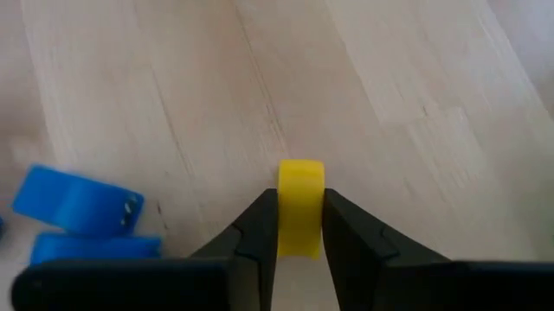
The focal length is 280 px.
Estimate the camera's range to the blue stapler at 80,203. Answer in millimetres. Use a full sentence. The z-distance from the camera to the blue stapler at 80,203 is 89 mm.
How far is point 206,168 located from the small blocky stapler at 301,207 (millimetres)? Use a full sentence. The distance separating point 206,168 and the small blocky stapler at 301,207 is roughly 45 mm.
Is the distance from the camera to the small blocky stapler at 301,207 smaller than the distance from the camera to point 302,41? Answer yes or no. Yes
